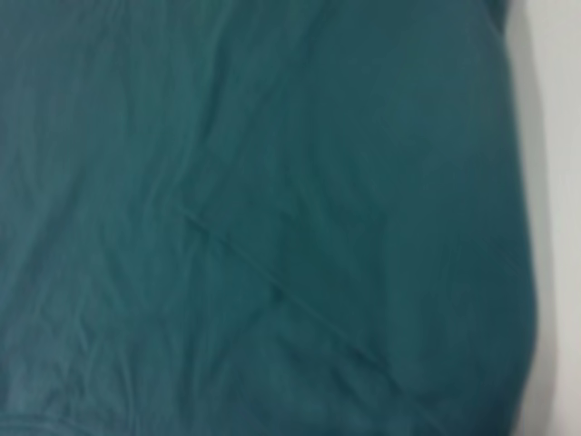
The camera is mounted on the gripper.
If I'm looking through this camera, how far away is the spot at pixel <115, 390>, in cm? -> 28.4 centimeters
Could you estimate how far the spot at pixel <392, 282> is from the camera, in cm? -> 21.8 centimeters
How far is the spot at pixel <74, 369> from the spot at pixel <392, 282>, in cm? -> 18.8 centimeters
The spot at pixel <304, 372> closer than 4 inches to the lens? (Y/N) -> N
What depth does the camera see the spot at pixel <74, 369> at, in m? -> 0.302 meters
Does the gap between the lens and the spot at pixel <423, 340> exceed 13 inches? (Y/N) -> N
